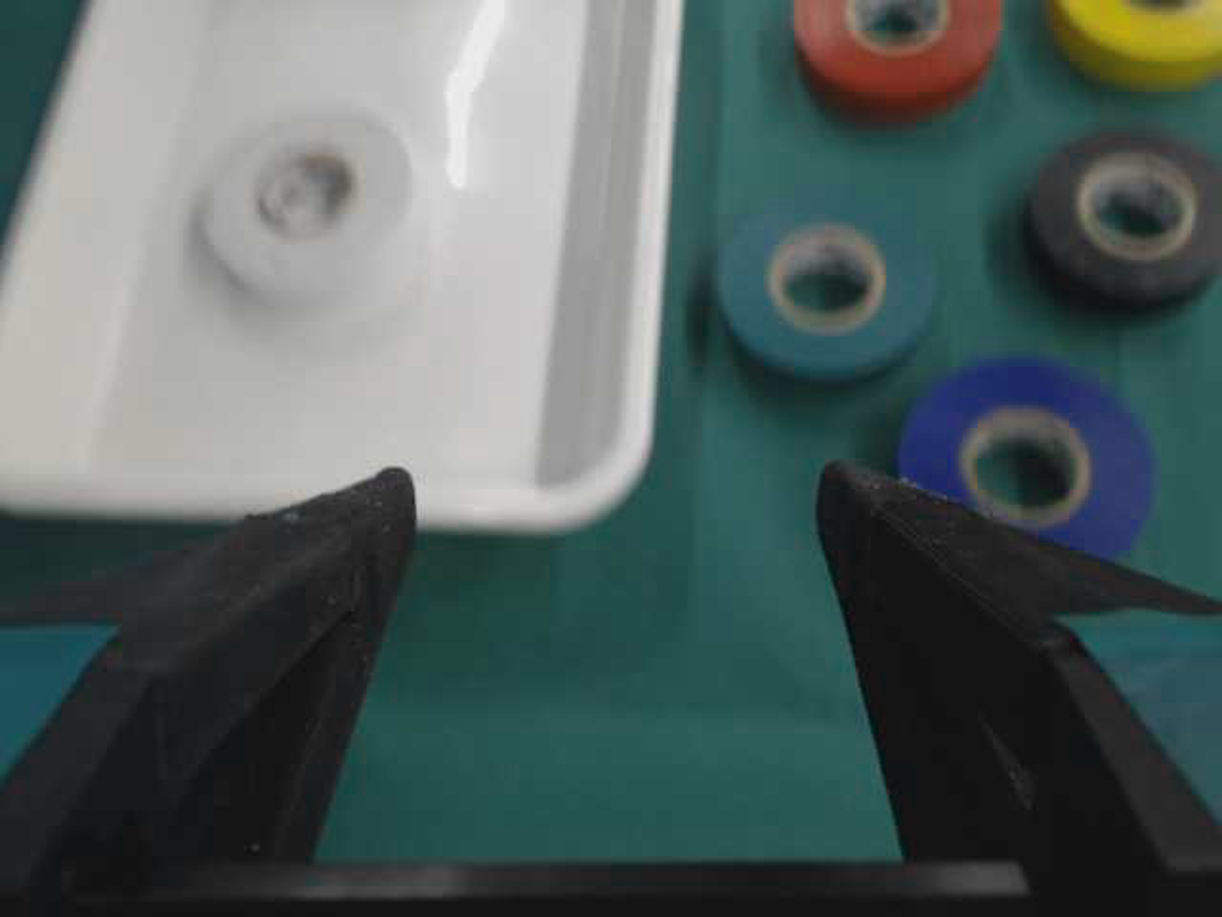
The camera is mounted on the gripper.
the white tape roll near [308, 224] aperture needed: 73 mm
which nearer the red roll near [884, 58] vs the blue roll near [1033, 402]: the blue roll
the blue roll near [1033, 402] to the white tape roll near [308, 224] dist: 248 mm
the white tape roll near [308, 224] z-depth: 424 mm
